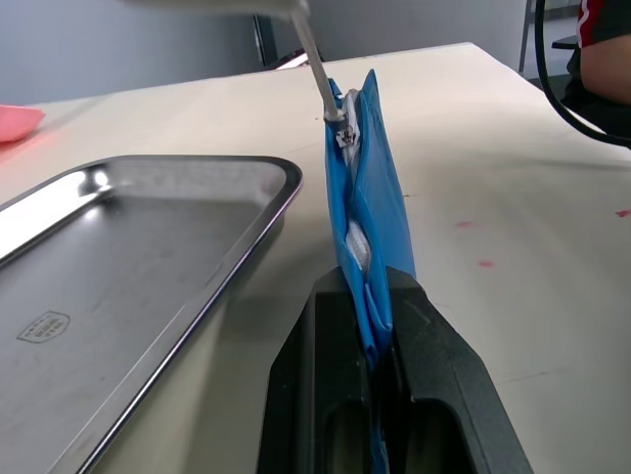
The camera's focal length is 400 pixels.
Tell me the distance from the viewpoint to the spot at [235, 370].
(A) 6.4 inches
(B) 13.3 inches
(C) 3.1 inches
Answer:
A
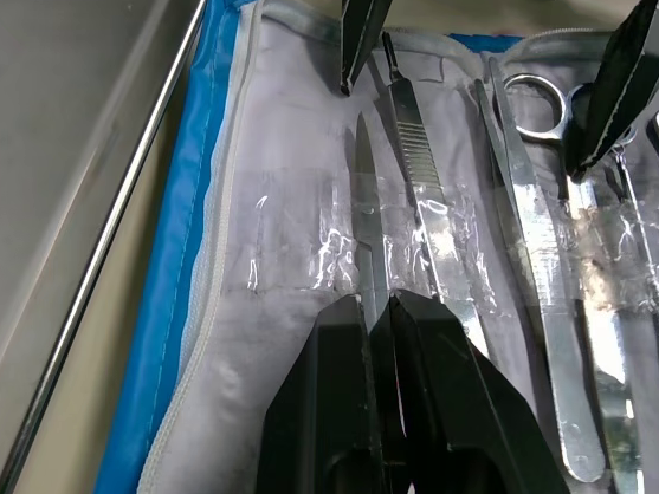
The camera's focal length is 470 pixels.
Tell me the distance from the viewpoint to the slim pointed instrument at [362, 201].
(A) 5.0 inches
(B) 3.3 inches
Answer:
A
